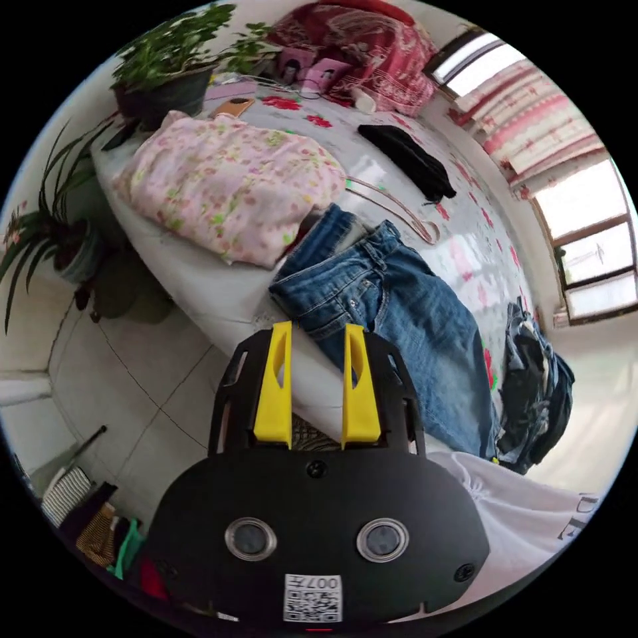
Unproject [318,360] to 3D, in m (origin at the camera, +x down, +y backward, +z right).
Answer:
(0.057, -0.298, -0.004)

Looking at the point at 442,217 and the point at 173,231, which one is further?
the point at 442,217

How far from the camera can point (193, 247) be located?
24.6 centimetres

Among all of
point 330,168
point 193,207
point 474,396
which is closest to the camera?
point 193,207

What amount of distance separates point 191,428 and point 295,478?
124.0cm

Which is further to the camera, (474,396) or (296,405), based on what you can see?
(474,396)

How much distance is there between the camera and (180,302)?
0.826 ft

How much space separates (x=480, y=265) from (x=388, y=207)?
0.56m

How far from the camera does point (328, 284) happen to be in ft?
0.85

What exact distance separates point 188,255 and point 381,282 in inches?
13.02

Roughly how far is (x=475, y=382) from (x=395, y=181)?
2.249 feet

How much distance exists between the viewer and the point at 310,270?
254 millimetres

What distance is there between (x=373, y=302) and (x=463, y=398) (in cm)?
44.0

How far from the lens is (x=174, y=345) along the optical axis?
0.87 metres

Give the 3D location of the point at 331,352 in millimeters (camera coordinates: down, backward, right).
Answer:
(42, -282, 16)

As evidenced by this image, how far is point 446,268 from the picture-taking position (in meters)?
0.49

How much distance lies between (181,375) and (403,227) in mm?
1232

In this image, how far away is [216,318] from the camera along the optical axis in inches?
10.14

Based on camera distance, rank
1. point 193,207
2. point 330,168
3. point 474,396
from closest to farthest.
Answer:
1. point 193,207
2. point 330,168
3. point 474,396

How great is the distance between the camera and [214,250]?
231 mm

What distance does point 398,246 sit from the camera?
0.34m

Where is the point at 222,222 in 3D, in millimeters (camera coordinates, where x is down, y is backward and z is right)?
(-143, -219, -138)
